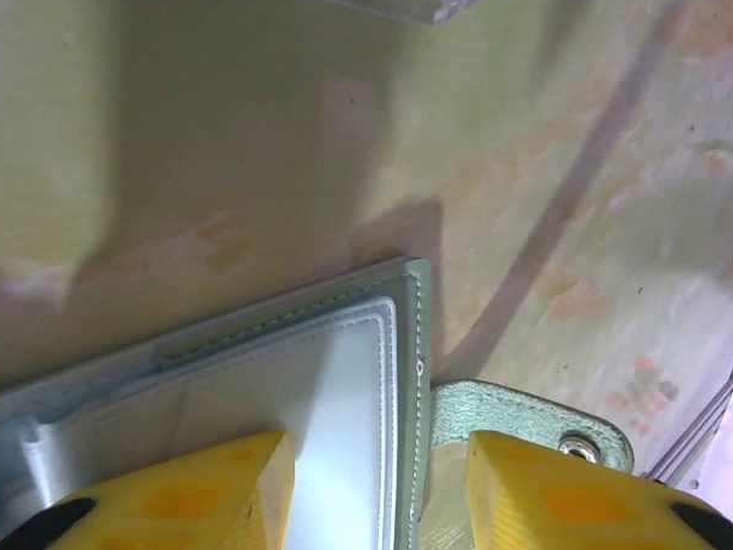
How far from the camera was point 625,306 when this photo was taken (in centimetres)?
21.0

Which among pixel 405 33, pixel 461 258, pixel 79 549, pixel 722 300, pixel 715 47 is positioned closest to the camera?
pixel 79 549

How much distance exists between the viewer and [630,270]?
0.200 m

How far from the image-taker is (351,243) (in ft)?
0.309

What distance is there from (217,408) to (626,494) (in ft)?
0.211

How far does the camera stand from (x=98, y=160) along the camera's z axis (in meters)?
0.062

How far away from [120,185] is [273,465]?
0.163 ft

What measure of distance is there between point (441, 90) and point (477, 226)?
3.6 cm

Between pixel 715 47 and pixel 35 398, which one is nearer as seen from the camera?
pixel 35 398

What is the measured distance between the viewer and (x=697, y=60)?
0.175 meters

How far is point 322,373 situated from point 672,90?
0.165m

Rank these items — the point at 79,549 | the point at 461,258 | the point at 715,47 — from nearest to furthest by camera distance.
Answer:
the point at 79,549
the point at 461,258
the point at 715,47

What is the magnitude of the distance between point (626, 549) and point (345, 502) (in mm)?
68

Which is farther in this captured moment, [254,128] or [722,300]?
[722,300]

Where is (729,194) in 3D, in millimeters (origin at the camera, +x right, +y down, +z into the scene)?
(207, -46, 266)

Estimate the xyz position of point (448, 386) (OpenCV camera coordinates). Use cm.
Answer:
(2.2, 3.0, 12.9)

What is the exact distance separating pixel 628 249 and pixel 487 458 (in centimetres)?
14.8

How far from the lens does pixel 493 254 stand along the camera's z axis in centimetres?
12.8

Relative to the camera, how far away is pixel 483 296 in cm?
13.2

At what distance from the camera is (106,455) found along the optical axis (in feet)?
0.232

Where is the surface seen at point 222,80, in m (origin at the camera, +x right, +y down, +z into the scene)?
(-0.021, -0.028, 0.069)

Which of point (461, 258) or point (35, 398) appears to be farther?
point (461, 258)

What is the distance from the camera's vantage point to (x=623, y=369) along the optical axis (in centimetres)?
24.0
